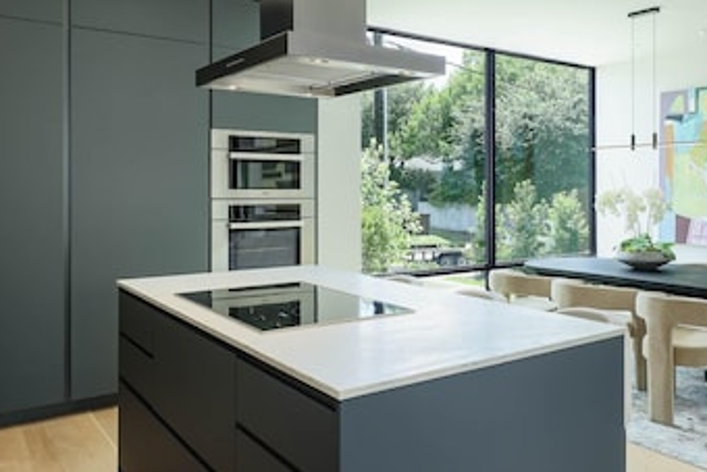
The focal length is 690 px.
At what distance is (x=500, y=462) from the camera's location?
1615mm

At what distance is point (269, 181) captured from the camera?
16.3ft

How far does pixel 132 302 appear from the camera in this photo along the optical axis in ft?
10.2

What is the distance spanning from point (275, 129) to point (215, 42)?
0.66 metres

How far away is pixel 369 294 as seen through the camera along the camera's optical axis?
2.78 meters

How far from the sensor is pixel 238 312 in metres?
2.37

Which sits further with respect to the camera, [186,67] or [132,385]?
[186,67]

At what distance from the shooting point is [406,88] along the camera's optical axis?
576cm

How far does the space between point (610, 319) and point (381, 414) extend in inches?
79.1

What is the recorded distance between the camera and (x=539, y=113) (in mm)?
6780

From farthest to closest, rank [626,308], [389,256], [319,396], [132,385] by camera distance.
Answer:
[389,256]
[626,308]
[132,385]
[319,396]

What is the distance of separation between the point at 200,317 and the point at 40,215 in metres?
2.41

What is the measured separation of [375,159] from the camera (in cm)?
567

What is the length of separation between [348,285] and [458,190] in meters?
3.35

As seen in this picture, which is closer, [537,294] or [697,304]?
[697,304]

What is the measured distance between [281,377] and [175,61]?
11.3 ft

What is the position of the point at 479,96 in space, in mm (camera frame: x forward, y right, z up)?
(6379, 1181, 1293)

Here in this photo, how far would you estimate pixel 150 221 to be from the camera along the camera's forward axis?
15.1ft

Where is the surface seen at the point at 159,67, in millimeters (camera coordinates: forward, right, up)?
(4637, -1167, 1035)

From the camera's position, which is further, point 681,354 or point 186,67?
point 186,67

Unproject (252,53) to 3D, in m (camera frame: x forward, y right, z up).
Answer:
(2.63, -0.35, 0.66)

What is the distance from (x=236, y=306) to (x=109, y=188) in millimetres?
2323

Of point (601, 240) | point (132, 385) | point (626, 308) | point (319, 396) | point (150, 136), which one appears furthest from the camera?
point (601, 240)
